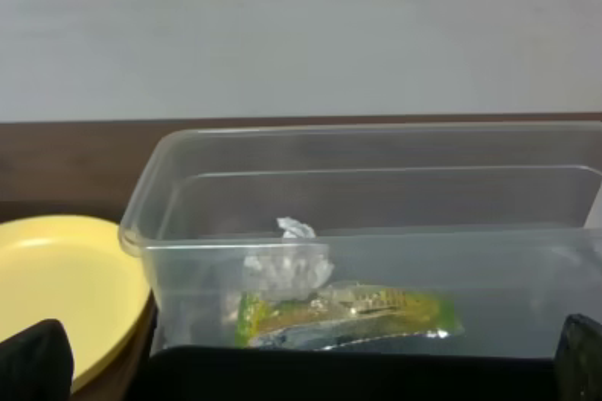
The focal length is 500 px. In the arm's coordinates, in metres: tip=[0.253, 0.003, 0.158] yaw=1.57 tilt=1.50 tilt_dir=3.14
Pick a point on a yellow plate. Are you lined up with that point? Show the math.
Yellow plate: at (38, 269)
Spot straight below the gripper: below the picture
Error right in the picture ≈ -0.204 m
Error up in the picture ≈ 0.225 m
Picture right, in the arm's axes = (cos(yaw), sin(yaw)) = (cos(1.57), sin(1.57)) = (0.001, 1.000)
Picture up, in the arm's axes = (-sin(yaw), cos(yaw)) = (-1.000, 0.001)
Move = error right × picture right + error up × picture up = -0.204 × (0.001, 1.000) + 0.225 × (-1.000, 0.001) = (-0.225, -0.204) m
New position = tip + move = (0.253, 0.003) + (-0.225, -0.204) = (0.028, -0.201) m
Distance to move = √((-0.225)² + (-0.204)²) = 0.304 m
Lined up (within 0.02 m)? 0.304 ≥ 0.02, so no
